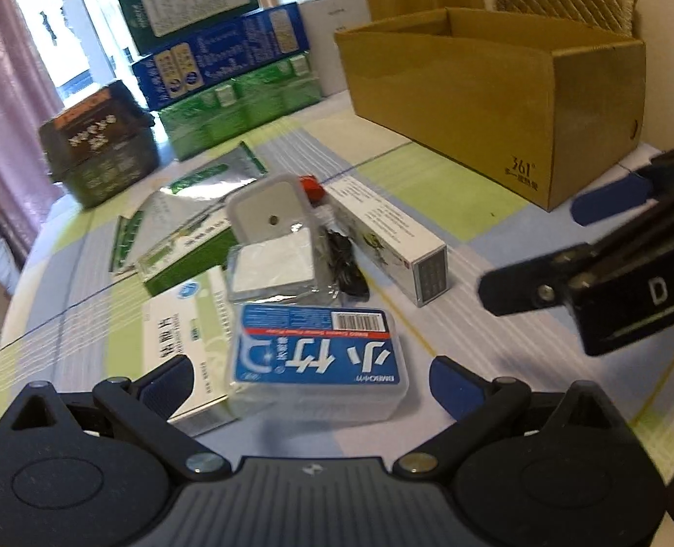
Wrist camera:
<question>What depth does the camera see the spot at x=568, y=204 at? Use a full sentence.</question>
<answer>Relative to the camera, the spot at x=568, y=204 sits at a depth of 0.266m.</answer>
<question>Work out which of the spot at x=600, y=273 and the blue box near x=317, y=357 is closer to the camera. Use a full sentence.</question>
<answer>Comparing how far the spot at x=600, y=273 and the blue box near x=317, y=357 are from the camera, the nearer is the spot at x=600, y=273.</answer>
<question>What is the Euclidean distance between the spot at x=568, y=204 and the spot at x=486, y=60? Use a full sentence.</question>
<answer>The distance of the spot at x=568, y=204 from the spot at x=486, y=60 is about 0.139m.</answer>
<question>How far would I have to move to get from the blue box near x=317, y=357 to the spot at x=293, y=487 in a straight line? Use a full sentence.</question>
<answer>The blue box near x=317, y=357 and the spot at x=293, y=487 sit about 0.109m from each other.</answer>
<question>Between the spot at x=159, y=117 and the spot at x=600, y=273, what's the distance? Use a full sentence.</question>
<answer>Going straight from the spot at x=159, y=117 to the spot at x=600, y=273 covers 0.578m.</answer>
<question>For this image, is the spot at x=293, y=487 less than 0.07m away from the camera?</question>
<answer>Yes.</answer>
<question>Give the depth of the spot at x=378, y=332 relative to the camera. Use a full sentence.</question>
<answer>The range from the camera to the spot at x=378, y=332 is 0.175m.</answer>
